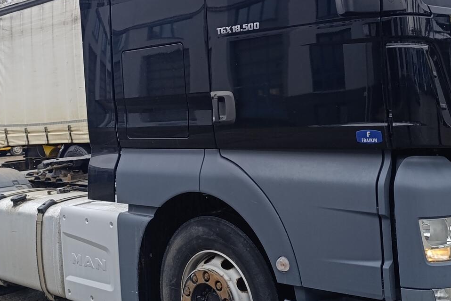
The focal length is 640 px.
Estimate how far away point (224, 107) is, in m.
3.442
